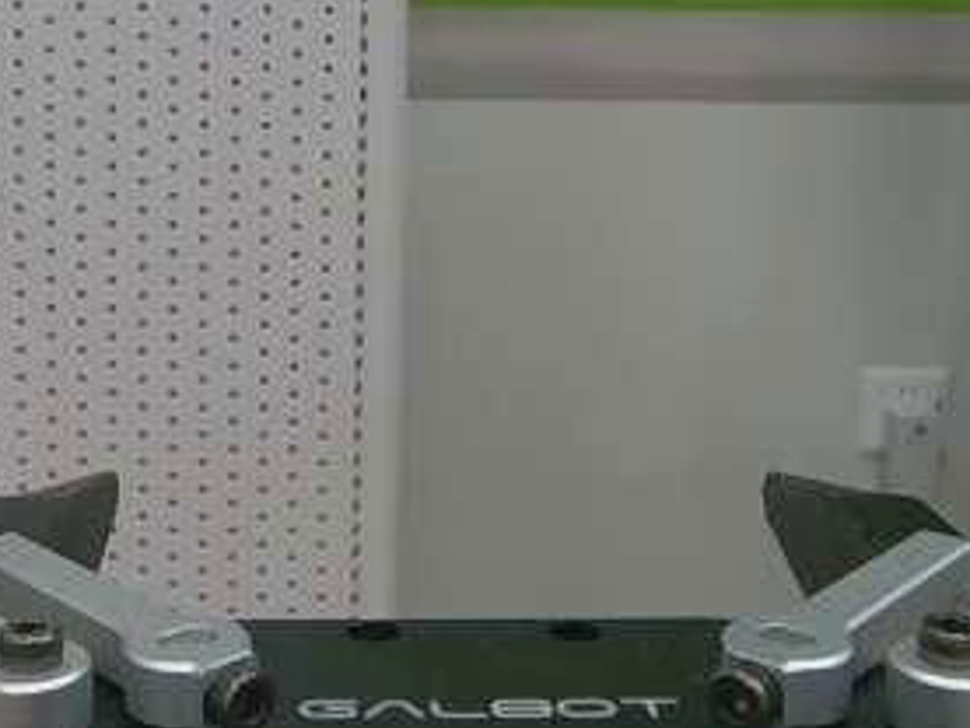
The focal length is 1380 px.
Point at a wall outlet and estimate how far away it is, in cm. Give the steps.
Position in the image: (901, 400)
Opposite edges: (859, 434), (947, 434)
Size in the image = 947 − 859 = 88 px
Actual size ≈ 7.9 cm
Distance = focal length × actual size ÷ size in the image = 1380 × 7.9 ÷ 88 = 123.9 cm
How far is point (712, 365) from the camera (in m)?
1.323
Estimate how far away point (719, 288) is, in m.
1.315
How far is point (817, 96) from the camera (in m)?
1.296
